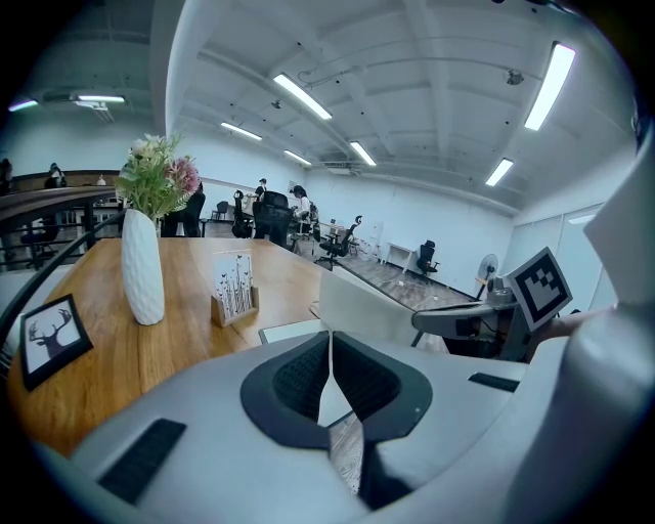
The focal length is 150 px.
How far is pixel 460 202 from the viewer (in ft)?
12.001

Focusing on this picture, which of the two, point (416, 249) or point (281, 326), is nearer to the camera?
point (281, 326)

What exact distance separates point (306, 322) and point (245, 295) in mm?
154

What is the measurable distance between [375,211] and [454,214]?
2559 mm

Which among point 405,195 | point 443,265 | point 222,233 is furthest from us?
point 405,195

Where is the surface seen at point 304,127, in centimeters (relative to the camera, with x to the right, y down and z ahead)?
(-66.9, -385.1, 369.3)

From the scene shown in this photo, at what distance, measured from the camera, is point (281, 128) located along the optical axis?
3.827 metres

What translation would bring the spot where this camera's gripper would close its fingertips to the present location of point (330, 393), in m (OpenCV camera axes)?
(-0.004, 0.160, 0.090)

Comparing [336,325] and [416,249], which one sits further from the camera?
[416,249]

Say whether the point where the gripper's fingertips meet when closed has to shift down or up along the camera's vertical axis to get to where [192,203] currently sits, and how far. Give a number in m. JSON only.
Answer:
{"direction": "up", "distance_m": 0.689}

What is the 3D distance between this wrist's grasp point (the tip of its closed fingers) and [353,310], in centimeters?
18.2

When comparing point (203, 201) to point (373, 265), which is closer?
point (203, 201)

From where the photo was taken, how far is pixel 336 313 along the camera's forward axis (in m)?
0.321

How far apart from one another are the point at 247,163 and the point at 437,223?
6457 mm

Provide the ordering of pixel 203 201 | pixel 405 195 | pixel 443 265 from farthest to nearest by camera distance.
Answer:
1. pixel 405 195
2. pixel 443 265
3. pixel 203 201

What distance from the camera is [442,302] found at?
2867 millimetres

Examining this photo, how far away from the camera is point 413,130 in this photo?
9.314 ft

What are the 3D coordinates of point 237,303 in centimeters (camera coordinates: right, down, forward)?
(-19.2, 9.6, 29.9)

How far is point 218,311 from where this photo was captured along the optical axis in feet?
0.829

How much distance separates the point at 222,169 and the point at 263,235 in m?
4.126

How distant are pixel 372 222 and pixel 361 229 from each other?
1.432ft

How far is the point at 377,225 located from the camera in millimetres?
5047

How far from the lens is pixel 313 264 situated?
80.7cm

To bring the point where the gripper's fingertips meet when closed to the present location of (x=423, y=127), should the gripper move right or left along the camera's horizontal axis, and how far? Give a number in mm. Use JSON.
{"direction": "right", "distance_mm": 2227}

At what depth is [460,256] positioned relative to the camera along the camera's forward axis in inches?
146.18

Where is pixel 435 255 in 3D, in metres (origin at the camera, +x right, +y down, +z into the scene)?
(3.260, -0.111, 4.123)

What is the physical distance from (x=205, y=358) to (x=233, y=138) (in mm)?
6046
